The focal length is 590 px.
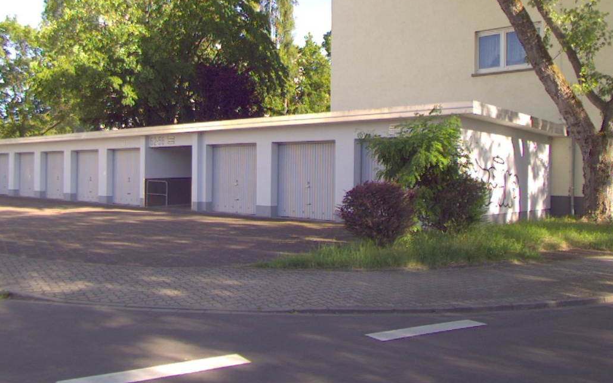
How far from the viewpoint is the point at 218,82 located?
27.9 m

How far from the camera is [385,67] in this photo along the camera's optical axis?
21.7m

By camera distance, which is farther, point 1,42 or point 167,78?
point 1,42

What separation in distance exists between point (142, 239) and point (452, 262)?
5678 mm

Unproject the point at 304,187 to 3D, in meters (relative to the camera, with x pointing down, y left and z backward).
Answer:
(-0.11, 0.10, -16.77)

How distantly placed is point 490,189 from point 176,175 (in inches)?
474

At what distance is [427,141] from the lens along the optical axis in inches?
426

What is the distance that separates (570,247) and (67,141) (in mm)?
20332

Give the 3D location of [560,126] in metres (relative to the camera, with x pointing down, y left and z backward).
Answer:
(-1.85, -7.34, -17.80)

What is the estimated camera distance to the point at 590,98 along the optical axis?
15666 millimetres

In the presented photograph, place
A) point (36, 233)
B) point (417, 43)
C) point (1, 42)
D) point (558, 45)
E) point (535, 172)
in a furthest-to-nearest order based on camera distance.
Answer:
point (1, 42), point (417, 43), point (535, 172), point (558, 45), point (36, 233)

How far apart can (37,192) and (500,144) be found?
21.0 m

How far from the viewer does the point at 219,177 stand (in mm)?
19056

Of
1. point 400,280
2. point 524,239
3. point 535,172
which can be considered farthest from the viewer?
point 535,172

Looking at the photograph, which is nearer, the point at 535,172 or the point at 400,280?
the point at 400,280

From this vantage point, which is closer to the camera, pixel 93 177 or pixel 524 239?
pixel 524 239

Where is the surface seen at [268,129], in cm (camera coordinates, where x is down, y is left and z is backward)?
(-176, 114, -1721)

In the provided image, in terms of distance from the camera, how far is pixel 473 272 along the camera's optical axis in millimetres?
9141

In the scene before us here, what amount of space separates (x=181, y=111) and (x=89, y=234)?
19.6 meters

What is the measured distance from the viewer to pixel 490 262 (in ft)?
32.6

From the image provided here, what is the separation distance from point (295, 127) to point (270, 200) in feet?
7.51

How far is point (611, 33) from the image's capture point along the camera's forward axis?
17.1 meters

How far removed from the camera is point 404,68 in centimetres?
2121
